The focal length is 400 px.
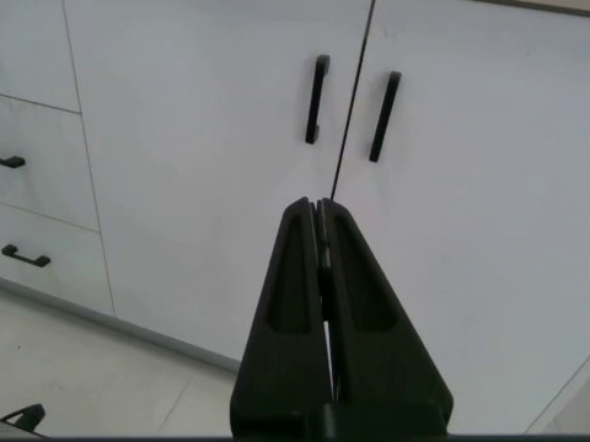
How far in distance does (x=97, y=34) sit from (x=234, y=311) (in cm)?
46.2

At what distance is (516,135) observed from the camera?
1.427ft

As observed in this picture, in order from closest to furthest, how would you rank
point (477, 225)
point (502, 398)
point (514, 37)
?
point (514, 37) → point (477, 225) → point (502, 398)

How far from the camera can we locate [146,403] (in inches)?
29.92

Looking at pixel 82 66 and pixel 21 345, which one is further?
pixel 21 345

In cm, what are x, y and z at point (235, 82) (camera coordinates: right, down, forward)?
(-7.3, -16.9, 49.4)

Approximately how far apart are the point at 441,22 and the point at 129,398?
0.80 metres

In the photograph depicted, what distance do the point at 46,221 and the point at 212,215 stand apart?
341mm

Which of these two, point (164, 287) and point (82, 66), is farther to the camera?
point (164, 287)

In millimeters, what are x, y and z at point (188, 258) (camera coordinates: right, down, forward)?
(-175, 62, 664)

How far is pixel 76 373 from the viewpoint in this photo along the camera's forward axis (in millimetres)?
792

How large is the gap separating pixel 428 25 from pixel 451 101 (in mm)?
81

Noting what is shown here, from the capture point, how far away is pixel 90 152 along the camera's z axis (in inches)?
23.98

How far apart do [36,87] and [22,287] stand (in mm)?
539

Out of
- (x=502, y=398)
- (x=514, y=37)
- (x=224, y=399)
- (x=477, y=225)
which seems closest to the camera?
(x=514, y=37)

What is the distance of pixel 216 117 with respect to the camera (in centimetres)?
52.4

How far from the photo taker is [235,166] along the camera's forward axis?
554 millimetres

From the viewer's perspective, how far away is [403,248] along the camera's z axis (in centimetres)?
54.2

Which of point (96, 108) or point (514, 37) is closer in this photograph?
point (514, 37)

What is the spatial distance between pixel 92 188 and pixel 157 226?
121mm

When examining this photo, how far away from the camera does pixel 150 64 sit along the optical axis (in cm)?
51.1

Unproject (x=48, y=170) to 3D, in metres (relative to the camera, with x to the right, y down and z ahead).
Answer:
(-0.402, -0.083, 0.653)

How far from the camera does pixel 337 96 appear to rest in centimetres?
47.1
